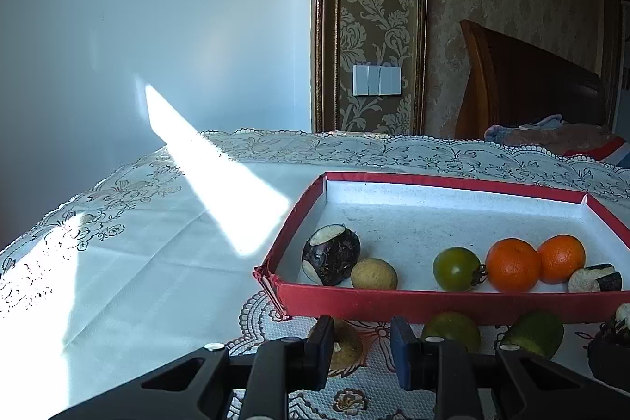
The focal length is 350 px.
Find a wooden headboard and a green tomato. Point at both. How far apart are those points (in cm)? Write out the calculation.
Wooden headboard: pixel (518, 83), depth: about 124.8 cm
Green tomato: pixel (456, 267), depth: about 22.9 cm
Difference across the image: about 90.5 cm
Depth difference = 124.8 - 22.9 = 101.9 cm
Total distance = sqrt(difference across the image^2 + depth difference^2) = sqrt(90.5^2 + 101.9^2) = 136.3 cm
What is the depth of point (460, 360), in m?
0.090
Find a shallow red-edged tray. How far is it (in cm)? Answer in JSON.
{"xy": [405, 219], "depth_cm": 34.5}
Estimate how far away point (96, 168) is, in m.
0.658
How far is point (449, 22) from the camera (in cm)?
105.7
